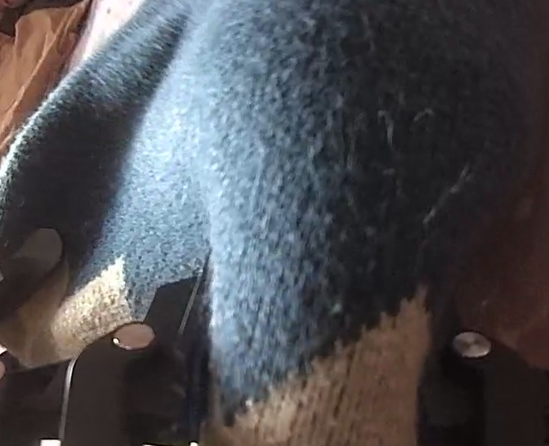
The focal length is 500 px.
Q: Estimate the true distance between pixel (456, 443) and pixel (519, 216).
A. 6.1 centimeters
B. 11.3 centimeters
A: B. 11.3 centimeters
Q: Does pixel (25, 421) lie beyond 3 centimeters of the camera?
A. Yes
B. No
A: A. Yes
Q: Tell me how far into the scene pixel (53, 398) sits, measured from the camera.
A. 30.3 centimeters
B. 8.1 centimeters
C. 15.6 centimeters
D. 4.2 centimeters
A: B. 8.1 centimeters
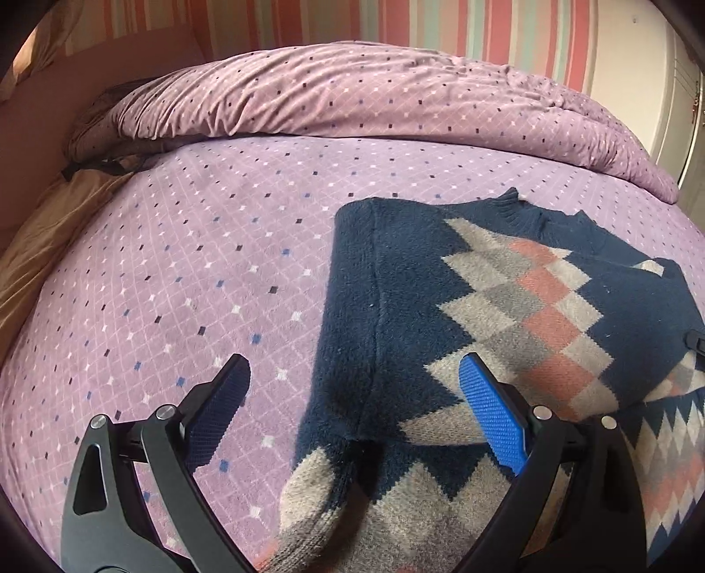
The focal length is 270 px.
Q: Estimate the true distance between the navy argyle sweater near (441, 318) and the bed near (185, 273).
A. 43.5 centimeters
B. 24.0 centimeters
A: B. 24.0 centimeters
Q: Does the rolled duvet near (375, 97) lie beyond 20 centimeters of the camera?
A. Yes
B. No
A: A. Yes
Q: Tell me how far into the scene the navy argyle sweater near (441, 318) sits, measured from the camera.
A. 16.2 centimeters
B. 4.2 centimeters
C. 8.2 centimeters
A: A. 16.2 centimeters
